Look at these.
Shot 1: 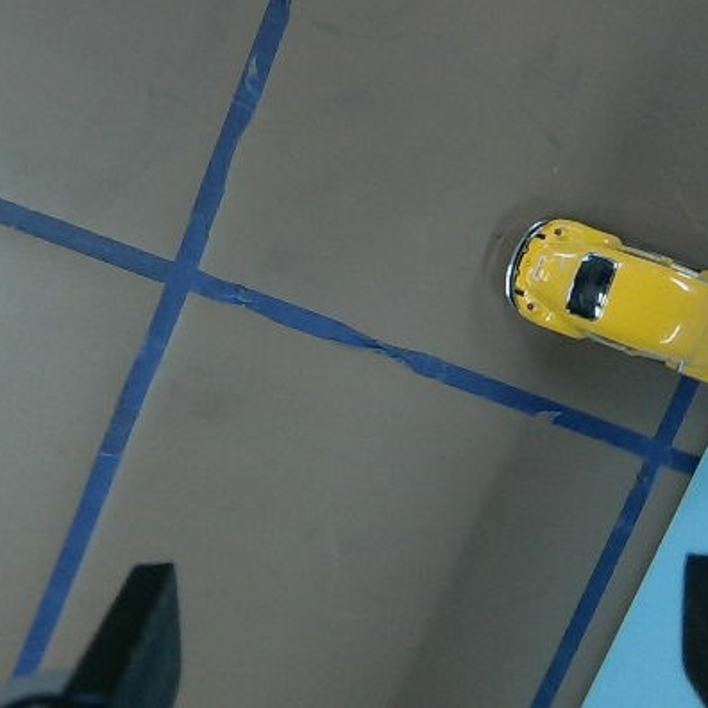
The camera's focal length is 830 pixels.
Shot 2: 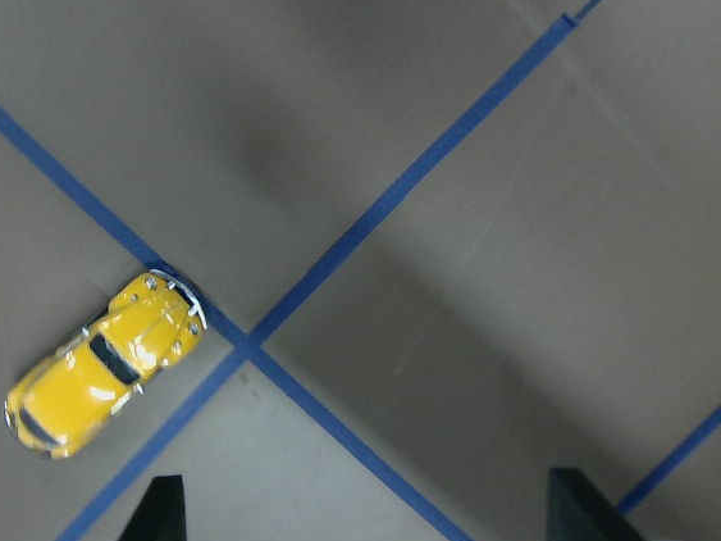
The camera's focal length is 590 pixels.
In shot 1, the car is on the right.
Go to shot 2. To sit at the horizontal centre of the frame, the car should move right.
